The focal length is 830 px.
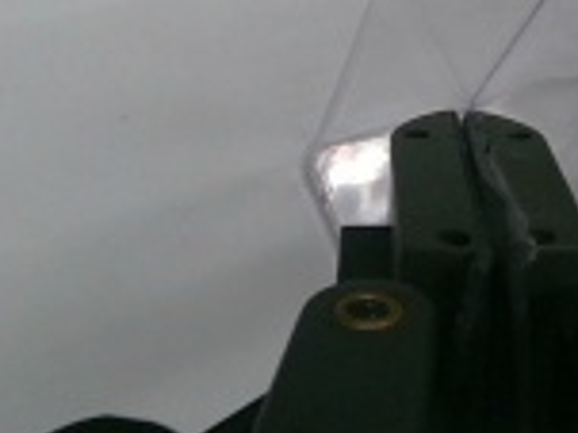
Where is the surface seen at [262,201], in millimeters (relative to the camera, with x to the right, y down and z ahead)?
(-5, -3, 166)

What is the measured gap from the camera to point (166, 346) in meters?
0.152

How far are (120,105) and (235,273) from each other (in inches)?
1.62

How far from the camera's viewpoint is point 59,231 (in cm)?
15.7

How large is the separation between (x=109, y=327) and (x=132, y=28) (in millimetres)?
63

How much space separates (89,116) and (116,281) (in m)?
0.034

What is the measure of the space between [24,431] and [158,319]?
0.027 metres

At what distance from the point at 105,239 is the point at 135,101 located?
3.0 cm

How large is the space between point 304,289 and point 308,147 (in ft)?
0.100

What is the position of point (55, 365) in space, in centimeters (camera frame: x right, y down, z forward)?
(-3.8, 2.5, 14.8)

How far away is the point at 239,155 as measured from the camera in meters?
0.169

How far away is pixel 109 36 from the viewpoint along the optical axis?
175 mm

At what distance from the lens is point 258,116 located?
17.3 centimetres

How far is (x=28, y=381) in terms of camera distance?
14.6 cm

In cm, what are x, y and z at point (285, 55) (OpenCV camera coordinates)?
(0.0, -3.5, 18.0)

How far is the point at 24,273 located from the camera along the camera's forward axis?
153mm

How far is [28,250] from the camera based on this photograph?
15.5 centimetres

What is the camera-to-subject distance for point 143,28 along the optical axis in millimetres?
177
